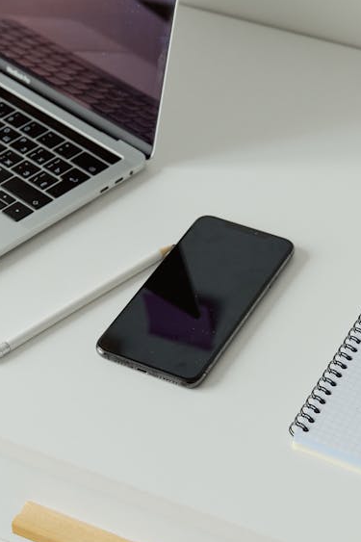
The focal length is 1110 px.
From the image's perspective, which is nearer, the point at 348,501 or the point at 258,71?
the point at 348,501

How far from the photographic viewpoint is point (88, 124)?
34.0 inches

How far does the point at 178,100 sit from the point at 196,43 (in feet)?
0.33

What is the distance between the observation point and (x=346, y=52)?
100 centimetres

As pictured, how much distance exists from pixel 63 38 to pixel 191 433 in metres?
0.37

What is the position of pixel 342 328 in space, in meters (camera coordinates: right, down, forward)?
(0.10, 0.04, 0.71)

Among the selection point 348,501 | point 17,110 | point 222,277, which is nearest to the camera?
point 348,501

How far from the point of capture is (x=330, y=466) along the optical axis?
0.62 m

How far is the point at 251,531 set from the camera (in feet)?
1.92

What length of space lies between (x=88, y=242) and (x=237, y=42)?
0.32 metres

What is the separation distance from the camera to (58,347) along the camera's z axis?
27.3 inches

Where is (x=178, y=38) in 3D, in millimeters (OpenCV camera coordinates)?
(-2, -212, 1019)

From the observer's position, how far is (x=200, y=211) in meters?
0.81

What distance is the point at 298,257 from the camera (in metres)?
0.77

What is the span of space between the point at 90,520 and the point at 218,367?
12 centimetres

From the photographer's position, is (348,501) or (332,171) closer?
(348,501)

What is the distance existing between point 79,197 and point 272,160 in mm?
161

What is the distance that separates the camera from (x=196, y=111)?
92cm

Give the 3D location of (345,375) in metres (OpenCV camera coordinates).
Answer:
(0.10, 0.06, 0.66)

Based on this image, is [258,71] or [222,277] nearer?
[222,277]

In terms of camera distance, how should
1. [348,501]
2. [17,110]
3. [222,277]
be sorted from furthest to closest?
[17,110], [222,277], [348,501]

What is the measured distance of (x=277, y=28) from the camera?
1.03 metres

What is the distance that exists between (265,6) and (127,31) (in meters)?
0.25
